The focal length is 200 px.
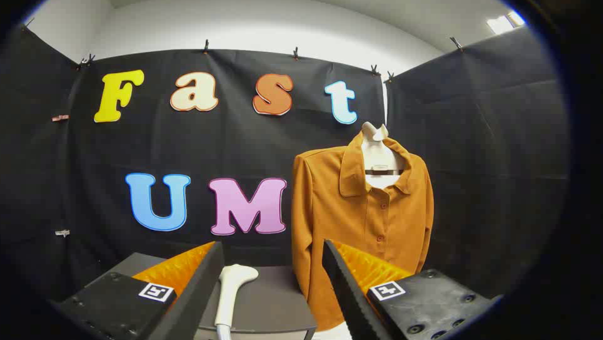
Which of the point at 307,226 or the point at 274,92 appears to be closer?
the point at 307,226

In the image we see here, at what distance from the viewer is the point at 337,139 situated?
1.109 m

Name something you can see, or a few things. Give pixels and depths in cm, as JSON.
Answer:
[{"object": "white mannequin torso", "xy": [378, 152], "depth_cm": 51.8}, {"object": "dark grey cabinet", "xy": [277, 305], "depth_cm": 38.5}]

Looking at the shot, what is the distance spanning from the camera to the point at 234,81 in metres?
0.907

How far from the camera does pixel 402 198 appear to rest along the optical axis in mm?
504

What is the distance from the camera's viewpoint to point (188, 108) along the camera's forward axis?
2.678 feet

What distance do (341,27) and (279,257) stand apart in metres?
1.820

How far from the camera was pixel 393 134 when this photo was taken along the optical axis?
1.255 m

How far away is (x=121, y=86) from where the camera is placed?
0.659m

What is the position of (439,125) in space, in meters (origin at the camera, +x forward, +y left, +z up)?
(0.892, -0.753, 0.250)

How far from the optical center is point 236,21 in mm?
906

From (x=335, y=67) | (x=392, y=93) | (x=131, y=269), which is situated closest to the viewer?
(x=131, y=269)

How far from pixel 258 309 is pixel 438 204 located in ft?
3.113

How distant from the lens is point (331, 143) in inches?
43.06

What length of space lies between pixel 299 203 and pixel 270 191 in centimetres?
53.1

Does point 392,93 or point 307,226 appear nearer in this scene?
point 307,226

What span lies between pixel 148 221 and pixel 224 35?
1240 millimetres

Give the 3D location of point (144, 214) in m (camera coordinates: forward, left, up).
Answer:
(0.737, 0.724, -0.259)
